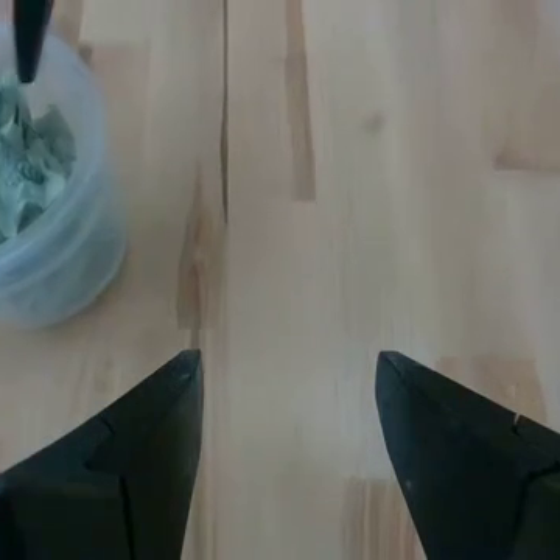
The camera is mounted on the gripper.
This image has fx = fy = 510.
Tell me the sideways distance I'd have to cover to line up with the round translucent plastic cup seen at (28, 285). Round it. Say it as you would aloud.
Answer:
Left by eight centimetres
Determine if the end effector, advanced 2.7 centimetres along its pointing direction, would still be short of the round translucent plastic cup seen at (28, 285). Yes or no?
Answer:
Yes
